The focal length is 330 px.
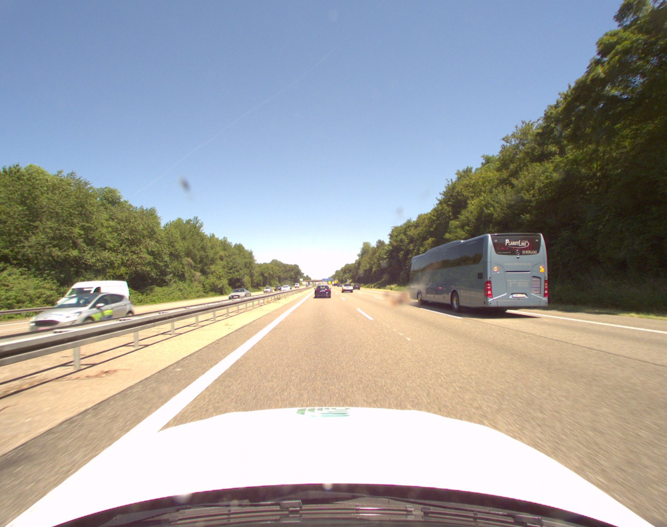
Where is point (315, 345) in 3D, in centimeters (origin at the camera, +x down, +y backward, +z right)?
(195, -786, -45)

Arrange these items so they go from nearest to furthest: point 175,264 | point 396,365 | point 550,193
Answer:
point 396,365 < point 550,193 < point 175,264

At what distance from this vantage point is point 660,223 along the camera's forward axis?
18.0 m

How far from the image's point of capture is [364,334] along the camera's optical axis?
31.1 ft

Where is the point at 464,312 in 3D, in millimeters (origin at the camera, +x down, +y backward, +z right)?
(2346, -16137, 6218)

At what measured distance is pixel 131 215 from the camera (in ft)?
165

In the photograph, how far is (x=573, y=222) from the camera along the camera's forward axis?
2403 cm

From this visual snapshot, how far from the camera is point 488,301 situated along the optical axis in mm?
13501

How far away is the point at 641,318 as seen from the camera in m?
12.6

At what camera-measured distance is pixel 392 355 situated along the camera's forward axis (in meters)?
6.72

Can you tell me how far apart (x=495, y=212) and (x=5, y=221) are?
47.2 meters

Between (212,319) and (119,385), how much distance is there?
9377 millimetres

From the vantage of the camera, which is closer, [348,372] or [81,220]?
[348,372]

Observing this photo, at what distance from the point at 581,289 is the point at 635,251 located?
3.58 m

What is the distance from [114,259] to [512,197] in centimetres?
5064

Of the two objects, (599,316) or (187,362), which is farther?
(599,316)

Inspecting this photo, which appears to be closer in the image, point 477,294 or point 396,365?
point 396,365

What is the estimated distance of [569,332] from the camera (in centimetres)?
949

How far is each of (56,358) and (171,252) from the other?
2430 inches

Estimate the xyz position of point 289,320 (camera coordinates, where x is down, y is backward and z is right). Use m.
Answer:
(2.31, -13.34, -1.84)

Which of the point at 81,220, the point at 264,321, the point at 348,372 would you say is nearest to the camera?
the point at 348,372

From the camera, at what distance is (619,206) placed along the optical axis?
20.6 meters

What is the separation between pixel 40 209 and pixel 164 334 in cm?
3418
